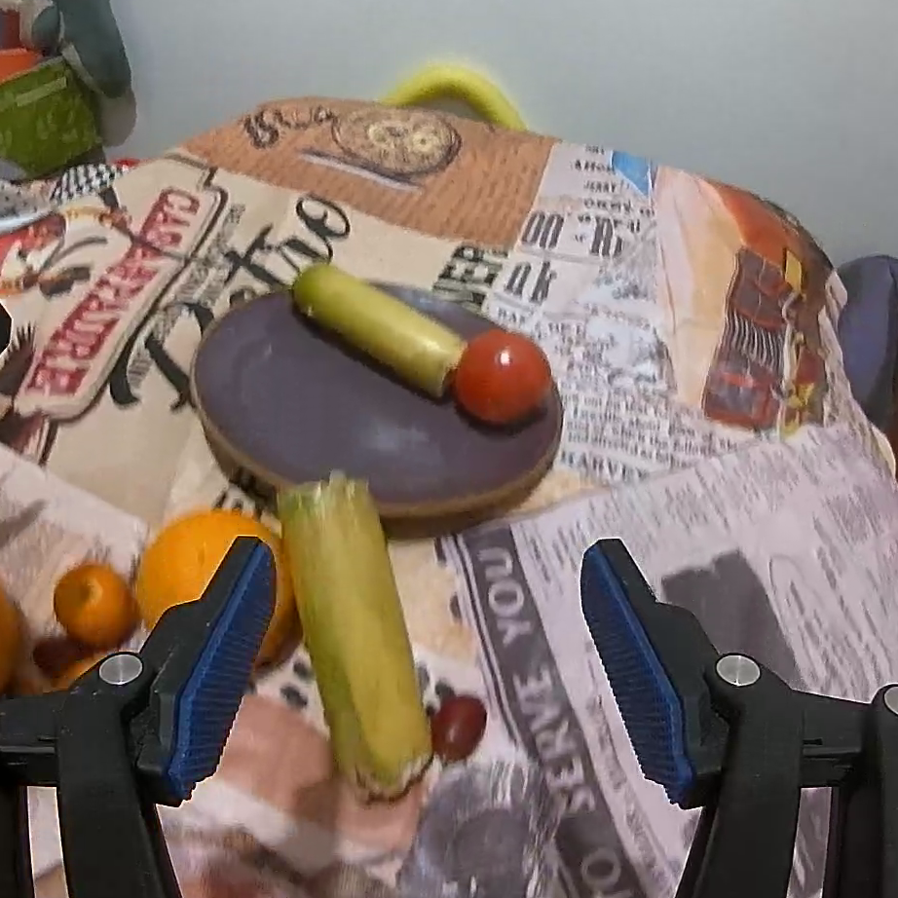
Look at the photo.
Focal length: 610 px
To place the tomato at <500, 364> at the plate at <344, 430>, the robot would have to move it horizontally to the left in the image.
The tomato at <500, 364> is offset from the dark grape at <460, 718>, in the camera's directions, by 2.4 centimeters to the right, 13.3 centimeters up and 9.7 centimeters forward.
the on-screen vertical direction for getting the dark grape to the plate at <344, 430> is up
The way the dark grape must go, vertically in the frame, to land at the cucumber is up.
toward the dark grape, the camera-relative depth direction for the plate at <344, 430>: closer
With the cucumber as reference, camera depth of the dark grape: closer.
